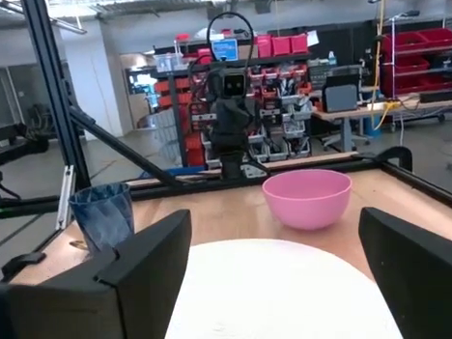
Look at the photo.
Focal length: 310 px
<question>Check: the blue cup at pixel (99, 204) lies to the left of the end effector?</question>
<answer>yes</answer>
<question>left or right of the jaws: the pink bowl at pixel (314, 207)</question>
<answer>right</answer>
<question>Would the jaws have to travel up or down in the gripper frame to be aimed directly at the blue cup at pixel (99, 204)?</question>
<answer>down</answer>
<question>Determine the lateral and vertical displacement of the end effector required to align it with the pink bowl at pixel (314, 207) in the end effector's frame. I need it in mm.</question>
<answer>94 millimetres right, then 164 millimetres down</answer>
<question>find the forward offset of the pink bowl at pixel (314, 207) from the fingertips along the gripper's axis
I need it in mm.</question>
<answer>around 320 millimetres</answer>
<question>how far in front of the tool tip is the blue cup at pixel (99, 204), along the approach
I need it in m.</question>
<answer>around 0.303 metres</answer>
